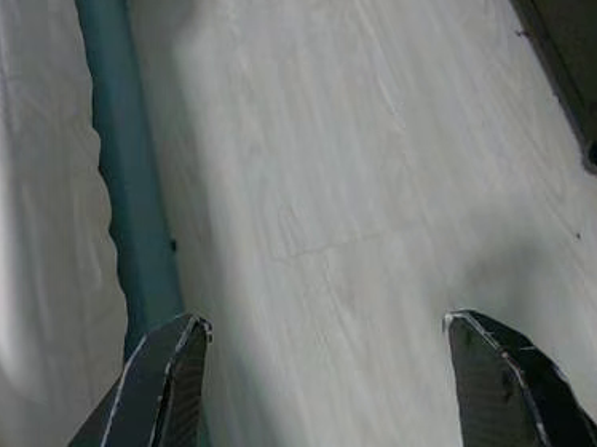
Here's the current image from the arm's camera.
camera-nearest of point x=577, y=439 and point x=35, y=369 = point x=577, y=439
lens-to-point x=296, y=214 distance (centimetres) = 81
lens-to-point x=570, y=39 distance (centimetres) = 72
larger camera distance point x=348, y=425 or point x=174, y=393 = point x=348, y=425
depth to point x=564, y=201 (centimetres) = 80
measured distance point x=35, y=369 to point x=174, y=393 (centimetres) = 33
